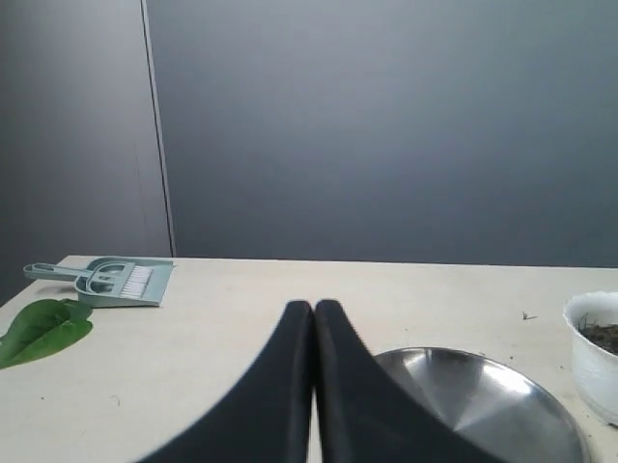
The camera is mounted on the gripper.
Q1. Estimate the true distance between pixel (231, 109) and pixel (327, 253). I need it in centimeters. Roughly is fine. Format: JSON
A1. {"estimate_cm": 39}

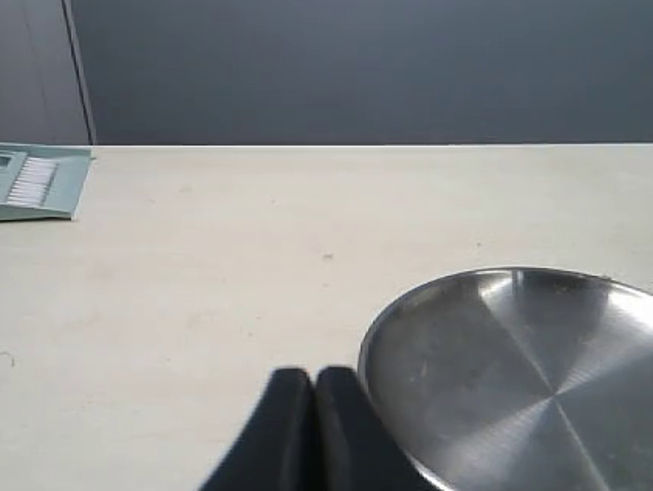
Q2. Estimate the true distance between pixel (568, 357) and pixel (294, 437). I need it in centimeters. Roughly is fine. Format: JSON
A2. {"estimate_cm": 37}

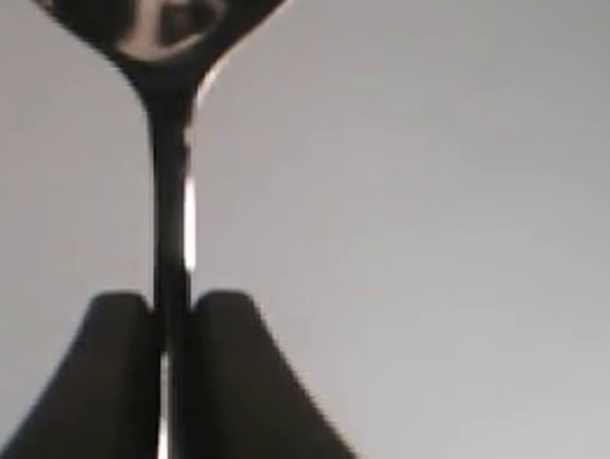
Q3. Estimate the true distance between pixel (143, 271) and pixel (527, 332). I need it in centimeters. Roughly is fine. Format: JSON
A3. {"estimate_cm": 24}

